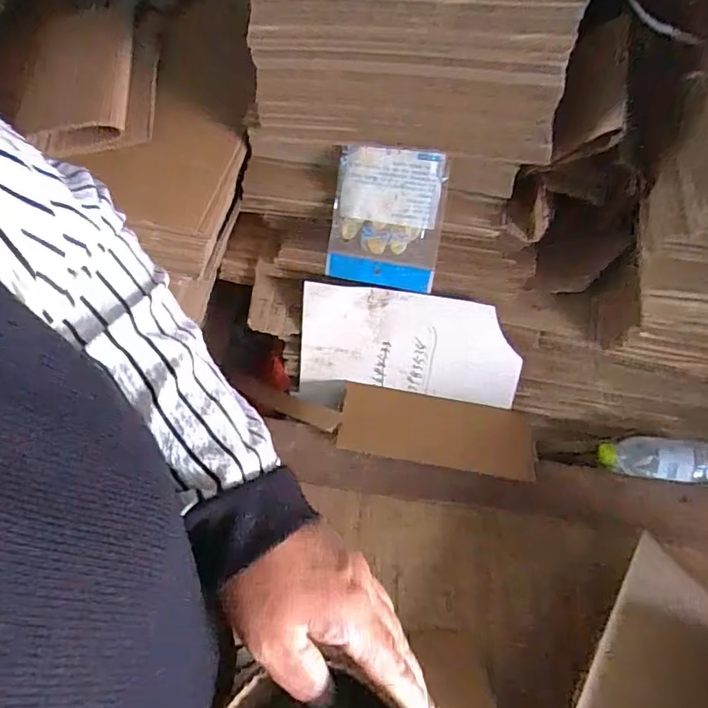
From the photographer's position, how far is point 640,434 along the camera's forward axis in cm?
76.7

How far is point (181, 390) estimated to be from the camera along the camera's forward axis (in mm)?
289

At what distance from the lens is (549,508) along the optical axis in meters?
0.690

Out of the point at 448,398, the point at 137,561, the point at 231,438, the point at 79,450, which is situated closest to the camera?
the point at 79,450

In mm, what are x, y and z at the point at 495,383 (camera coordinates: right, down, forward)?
(203, 42, 763)

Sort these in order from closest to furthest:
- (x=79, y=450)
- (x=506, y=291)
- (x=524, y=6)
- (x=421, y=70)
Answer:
(x=79, y=450)
(x=524, y=6)
(x=421, y=70)
(x=506, y=291)

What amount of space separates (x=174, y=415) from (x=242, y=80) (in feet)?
2.587

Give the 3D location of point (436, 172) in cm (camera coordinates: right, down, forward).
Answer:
(9.5, -21.1, 60.3)

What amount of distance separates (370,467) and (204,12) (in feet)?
2.332

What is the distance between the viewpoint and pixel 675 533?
0.684 meters

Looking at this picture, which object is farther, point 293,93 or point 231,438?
point 293,93

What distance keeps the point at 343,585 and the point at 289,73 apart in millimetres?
523

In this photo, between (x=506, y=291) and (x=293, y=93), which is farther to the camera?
(x=506, y=291)

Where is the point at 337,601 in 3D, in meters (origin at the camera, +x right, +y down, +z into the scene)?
(-0.009, 0.122, 0.261)

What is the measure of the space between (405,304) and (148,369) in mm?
482

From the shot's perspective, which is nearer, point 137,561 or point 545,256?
point 137,561

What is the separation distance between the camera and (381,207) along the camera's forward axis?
2.081ft

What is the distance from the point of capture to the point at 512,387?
0.760m

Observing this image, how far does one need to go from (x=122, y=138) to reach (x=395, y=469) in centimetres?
55.9

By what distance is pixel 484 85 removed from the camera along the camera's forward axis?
529 mm

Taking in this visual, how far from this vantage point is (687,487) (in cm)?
71.5

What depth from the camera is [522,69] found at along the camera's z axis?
0.508 meters

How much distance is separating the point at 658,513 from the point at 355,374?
1.432 ft
